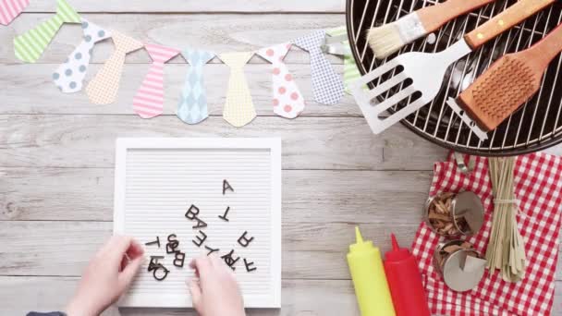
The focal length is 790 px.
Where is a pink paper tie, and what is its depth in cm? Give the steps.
Position in the image: (152, 83)
Edge pixels: (144, 117), (163, 46)
Apparent size = sqrt((163 - 144)^2 + (117 - 46)^2) = 73 px
True size ≈ 11.2 cm
Distance = focal length * true size / apparent size = 790 * 11.2 / 73 = 121.2 cm
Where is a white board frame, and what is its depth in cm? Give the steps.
Position in the image: (203, 145)
Edge pixels: (135, 138), (279, 306)
Apparent size = sqrt((279 - 135)^2 + (306 - 138)^2) = 221 px
True size ≈ 33.5 cm
Distance = focal length * true size / apparent size = 790 * 33.5 / 221 = 119.8 cm
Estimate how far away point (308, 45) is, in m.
1.21
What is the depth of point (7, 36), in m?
1.23
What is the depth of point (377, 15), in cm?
101.2
